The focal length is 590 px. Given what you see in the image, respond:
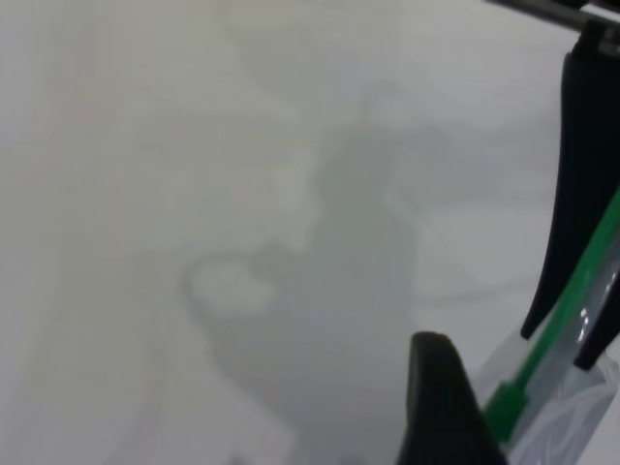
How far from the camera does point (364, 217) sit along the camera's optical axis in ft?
1.241

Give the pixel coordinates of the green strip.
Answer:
(562,320)

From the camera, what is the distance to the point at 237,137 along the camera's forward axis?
0.384m

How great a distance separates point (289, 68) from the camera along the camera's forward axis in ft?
1.375

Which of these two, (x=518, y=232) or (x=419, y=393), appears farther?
(x=518, y=232)

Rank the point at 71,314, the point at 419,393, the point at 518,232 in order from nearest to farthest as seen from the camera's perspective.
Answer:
the point at 419,393 → the point at 71,314 → the point at 518,232

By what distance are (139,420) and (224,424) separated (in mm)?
42

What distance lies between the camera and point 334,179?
38.6cm

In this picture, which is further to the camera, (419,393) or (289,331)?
(289,331)

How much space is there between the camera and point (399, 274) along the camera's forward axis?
0.365 metres

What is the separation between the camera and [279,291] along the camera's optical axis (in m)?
0.346

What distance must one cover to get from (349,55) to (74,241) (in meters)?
0.233

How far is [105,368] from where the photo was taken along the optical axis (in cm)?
30.5

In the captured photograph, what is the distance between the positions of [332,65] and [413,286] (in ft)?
0.570

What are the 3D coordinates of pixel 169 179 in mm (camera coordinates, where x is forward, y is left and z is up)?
(360, 89, 36)

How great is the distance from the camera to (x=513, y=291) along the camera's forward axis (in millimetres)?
370

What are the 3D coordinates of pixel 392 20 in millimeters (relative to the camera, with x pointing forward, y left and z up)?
(459, -58, 168)

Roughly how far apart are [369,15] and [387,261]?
0.206 metres
